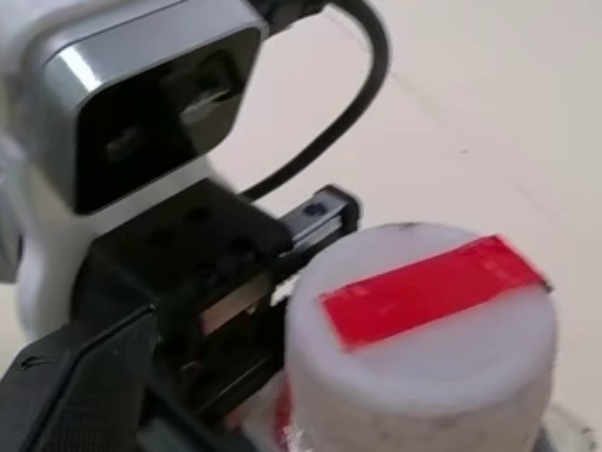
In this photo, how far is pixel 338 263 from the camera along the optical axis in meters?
0.112

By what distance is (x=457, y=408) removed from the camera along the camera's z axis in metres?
0.091

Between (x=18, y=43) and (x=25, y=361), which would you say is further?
(x=18, y=43)

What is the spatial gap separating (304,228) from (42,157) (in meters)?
0.063

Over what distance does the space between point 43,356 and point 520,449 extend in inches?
2.80

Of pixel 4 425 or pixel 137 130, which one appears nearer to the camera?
pixel 4 425

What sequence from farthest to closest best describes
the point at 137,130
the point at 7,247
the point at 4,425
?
1. the point at 7,247
2. the point at 137,130
3. the point at 4,425

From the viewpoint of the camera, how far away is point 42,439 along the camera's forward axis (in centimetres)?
6.4

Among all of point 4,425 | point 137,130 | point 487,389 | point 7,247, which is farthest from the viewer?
point 7,247

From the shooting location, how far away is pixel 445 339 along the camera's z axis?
0.321ft

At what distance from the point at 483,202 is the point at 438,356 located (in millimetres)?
346

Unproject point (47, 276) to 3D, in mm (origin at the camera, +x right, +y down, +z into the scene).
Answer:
(-57, 12, 154)

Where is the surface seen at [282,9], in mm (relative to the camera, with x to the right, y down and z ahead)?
(-4, -49, 157)

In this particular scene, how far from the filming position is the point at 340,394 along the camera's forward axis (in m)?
0.095

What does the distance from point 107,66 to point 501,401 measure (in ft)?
0.262

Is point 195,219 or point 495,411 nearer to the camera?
point 495,411

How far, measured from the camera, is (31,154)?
0.439 feet

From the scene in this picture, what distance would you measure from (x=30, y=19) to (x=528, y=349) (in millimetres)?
93

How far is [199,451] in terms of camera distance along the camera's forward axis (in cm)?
13.3

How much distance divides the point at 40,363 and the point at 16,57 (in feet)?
0.195

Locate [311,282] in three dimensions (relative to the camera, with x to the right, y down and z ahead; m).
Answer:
(0.002, 0.009, 0.109)

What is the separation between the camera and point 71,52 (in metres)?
0.112

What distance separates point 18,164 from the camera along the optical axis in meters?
0.139
